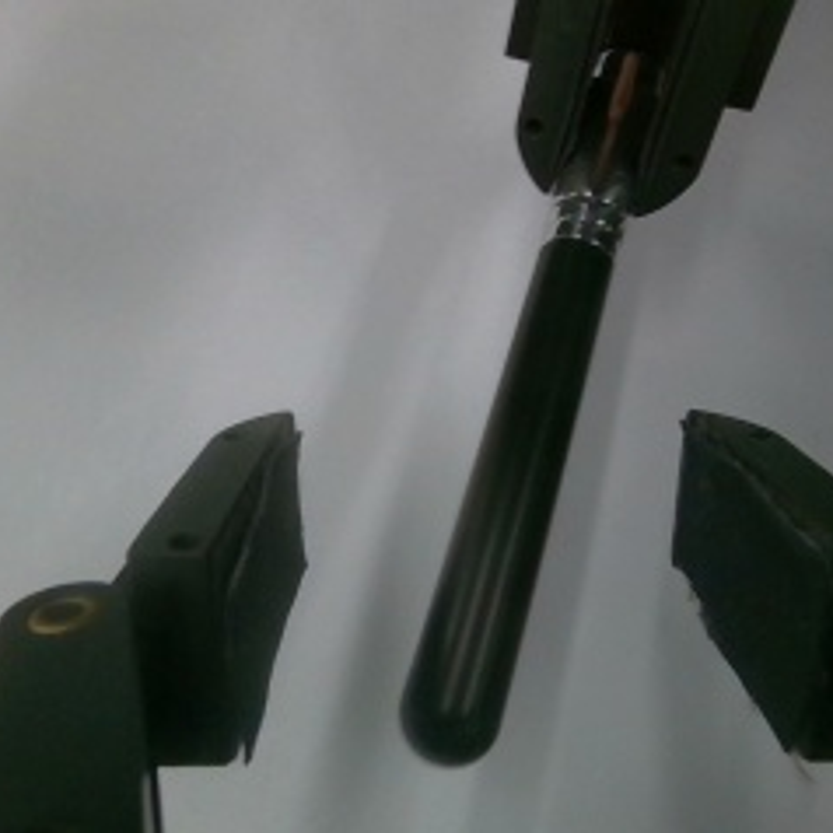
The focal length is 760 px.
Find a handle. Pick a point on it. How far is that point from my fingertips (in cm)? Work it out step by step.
Where the fingertips would meet: at (481, 471), depth ~ 11.4 cm
Handle: at (481, 603), depth ~ 9.1 cm
Ahead = object depth - fingertip depth = 9.1 - 11.4 = -2.3 cm
Right of the fingertips ~ -0.2 cm
Down from the fingertips ~ 1.4 cm
Straight-line distance = sqrt(ahead**2 + right**2 + down**2) = sqrt((-2.3)**2 + (-0.2)**2 + 1.4**2) = 2.7 cm
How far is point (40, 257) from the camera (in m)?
0.176
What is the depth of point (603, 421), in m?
0.168
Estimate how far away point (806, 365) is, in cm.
17.4
